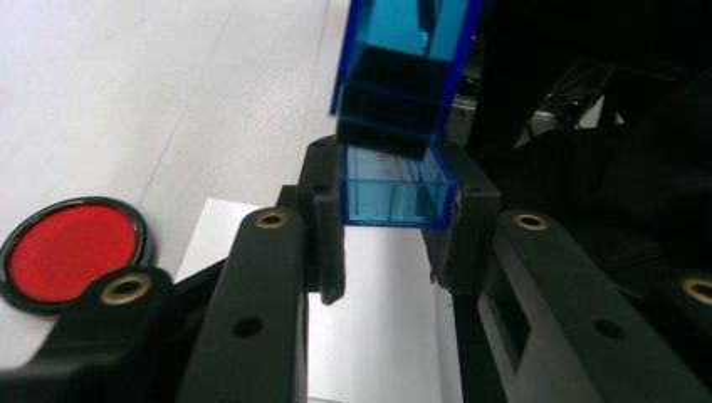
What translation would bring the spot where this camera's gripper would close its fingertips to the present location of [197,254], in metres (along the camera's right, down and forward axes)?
(-0.098, 0.035, 0.105)

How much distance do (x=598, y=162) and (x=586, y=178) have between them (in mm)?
20

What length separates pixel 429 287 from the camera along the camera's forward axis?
227 millimetres

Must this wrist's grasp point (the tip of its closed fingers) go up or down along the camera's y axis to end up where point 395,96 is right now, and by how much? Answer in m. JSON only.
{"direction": "up", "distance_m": 0.024}

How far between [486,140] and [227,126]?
12.98 inches

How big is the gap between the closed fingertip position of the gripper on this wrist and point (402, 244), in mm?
140

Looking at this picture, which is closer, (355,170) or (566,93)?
(355,170)

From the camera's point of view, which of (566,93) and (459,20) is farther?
(566,93)

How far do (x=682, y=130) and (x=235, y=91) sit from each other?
1.101 feet

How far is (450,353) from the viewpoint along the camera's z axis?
207 millimetres

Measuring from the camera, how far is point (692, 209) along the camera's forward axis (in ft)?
0.774

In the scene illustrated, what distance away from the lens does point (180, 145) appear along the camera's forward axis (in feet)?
0.841

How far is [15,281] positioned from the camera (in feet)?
0.584

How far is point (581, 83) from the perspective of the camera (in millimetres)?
782

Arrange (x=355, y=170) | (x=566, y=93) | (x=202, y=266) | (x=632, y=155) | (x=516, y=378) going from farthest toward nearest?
(x=566, y=93), (x=632, y=155), (x=202, y=266), (x=355, y=170), (x=516, y=378)

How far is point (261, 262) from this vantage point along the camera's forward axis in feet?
0.215

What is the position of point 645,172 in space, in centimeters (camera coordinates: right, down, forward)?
(21.6, -2.2, 26.9)

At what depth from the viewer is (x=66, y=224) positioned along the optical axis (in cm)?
19.8

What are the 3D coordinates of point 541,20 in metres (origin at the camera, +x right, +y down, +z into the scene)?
(0.164, -0.160, 0.319)

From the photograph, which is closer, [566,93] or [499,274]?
[499,274]

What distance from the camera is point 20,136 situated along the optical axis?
0.781ft

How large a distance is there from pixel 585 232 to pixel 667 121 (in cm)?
10.1

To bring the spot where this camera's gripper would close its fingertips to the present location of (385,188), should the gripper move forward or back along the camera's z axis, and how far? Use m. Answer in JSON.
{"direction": "back", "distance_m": 0.020}

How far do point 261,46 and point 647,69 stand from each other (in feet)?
1.165

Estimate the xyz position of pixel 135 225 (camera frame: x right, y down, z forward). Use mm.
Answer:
(-124, 14, 204)

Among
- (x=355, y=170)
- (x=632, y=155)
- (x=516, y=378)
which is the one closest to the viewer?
(x=516, y=378)

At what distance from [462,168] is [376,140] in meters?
0.024
